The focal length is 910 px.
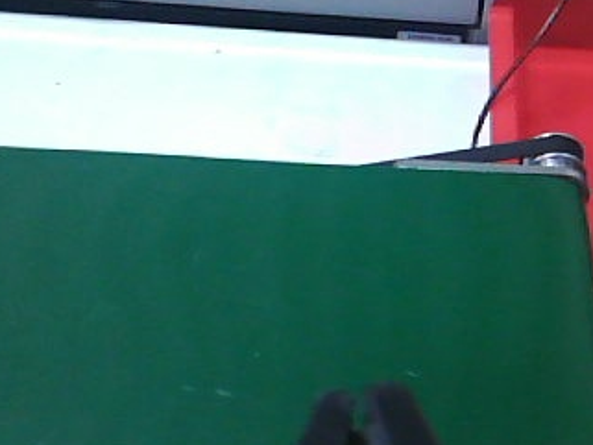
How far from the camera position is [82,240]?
347mm

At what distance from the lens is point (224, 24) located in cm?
57.2

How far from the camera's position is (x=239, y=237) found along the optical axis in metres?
0.346

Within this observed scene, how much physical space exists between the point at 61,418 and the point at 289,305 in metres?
0.083

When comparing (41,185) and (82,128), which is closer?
(41,185)

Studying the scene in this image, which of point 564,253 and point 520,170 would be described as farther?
point 520,170

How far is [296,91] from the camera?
514mm

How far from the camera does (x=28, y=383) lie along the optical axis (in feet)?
1.001

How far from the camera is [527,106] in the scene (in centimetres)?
49.1

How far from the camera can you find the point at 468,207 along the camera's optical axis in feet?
1.151

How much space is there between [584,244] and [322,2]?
26.9cm

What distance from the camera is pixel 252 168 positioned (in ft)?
1.214

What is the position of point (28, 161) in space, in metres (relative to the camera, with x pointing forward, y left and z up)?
(0.376, 0.107, 0.025)

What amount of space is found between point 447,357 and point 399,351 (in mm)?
16

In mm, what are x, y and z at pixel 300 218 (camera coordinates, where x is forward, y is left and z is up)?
(351, -1, 1)

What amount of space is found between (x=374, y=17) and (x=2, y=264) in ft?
0.966

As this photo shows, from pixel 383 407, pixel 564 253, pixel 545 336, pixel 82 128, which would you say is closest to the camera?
pixel 383 407

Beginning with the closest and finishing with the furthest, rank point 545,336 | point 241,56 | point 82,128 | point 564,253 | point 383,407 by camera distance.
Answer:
point 383,407 < point 545,336 < point 564,253 < point 82,128 < point 241,56

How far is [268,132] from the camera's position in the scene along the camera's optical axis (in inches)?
19.34

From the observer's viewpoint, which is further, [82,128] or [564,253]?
[82,128]

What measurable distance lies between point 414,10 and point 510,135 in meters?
0.138

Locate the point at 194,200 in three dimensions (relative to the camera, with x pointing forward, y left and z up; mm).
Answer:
(359, 40, 9)

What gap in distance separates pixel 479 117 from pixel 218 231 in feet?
0.542
